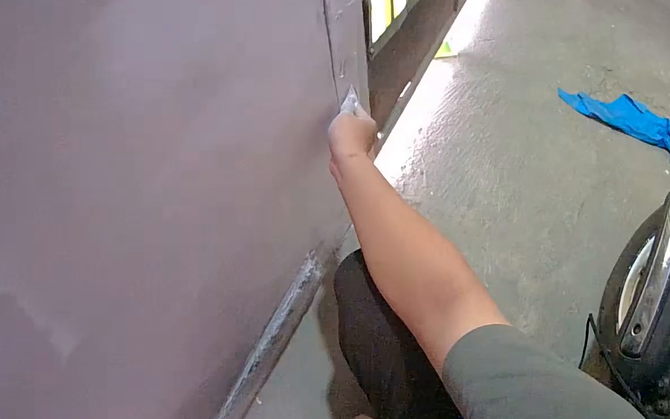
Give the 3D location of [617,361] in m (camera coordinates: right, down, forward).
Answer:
(0.457, 0.268, 0.404)

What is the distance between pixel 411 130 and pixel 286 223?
547 mm

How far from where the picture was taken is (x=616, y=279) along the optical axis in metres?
0.68

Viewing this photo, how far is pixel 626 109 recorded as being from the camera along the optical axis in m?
0.93

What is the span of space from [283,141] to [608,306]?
0.85 m

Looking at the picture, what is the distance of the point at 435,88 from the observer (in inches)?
41.06

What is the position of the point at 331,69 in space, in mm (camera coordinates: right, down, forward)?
(-8, -193, 460)

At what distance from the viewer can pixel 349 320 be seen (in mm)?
439

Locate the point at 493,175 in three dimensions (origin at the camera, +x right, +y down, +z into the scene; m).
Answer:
(0.428, -0.090, 0.887)

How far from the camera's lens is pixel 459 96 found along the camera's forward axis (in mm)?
1023

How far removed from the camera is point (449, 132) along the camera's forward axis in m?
0.97

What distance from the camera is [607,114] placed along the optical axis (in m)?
0.92

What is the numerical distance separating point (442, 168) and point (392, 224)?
0.59m

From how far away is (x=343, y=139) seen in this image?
0.45 metres

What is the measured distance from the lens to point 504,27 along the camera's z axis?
45.27 inches
